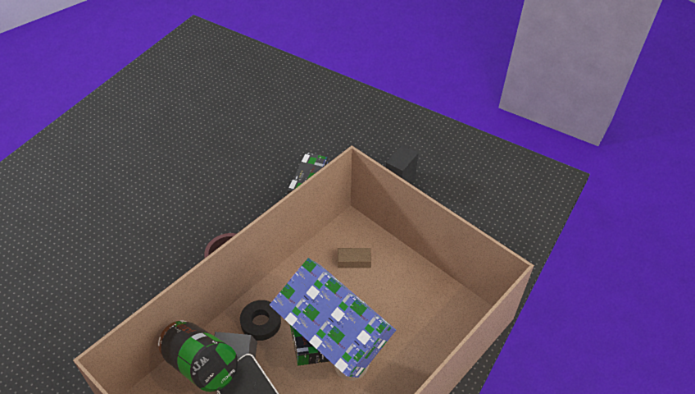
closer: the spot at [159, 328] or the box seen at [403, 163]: The spot at [159, 328]
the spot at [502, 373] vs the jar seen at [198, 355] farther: The spot at [502, 373]
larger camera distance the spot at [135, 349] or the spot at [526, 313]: The spot at [526, 313]
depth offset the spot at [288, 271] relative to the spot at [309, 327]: 0.28 meters
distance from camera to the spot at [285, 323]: 1.21 meters
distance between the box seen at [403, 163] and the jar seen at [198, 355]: 0.59 meters
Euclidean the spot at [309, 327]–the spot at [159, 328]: 0.27 meters
